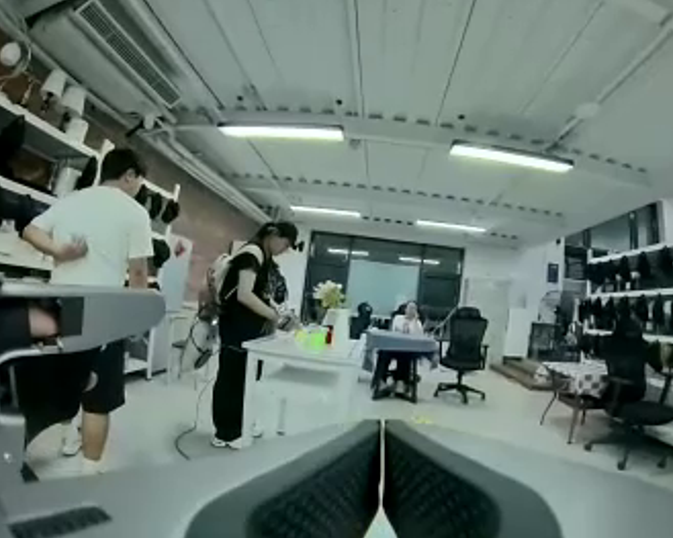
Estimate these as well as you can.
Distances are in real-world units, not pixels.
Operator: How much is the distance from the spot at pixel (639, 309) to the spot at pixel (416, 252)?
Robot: 11.4 ft
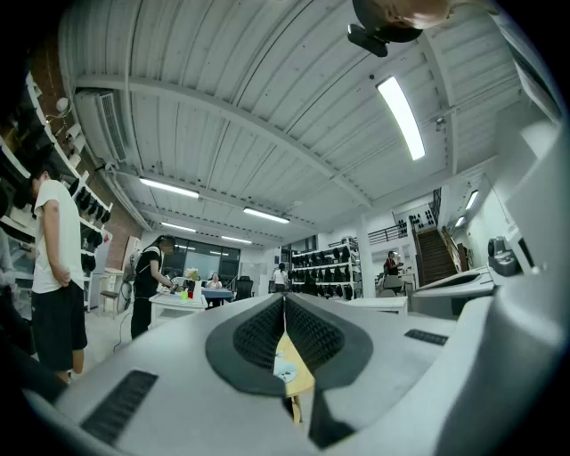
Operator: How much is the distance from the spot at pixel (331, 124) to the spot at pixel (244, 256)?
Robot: 17.1 ft
